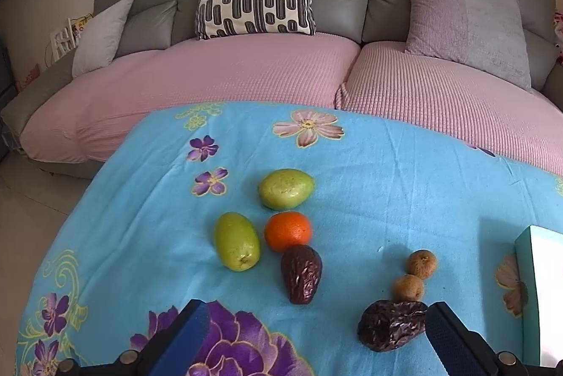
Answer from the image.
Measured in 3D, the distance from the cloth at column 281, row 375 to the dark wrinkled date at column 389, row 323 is 83 mm.
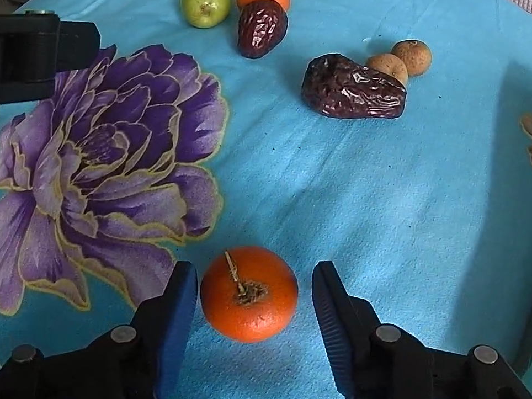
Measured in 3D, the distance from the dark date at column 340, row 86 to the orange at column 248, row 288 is 105 mm.
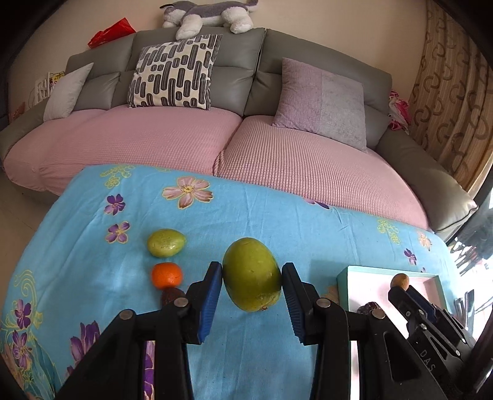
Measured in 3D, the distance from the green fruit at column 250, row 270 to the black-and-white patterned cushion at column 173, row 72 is 810 mm.
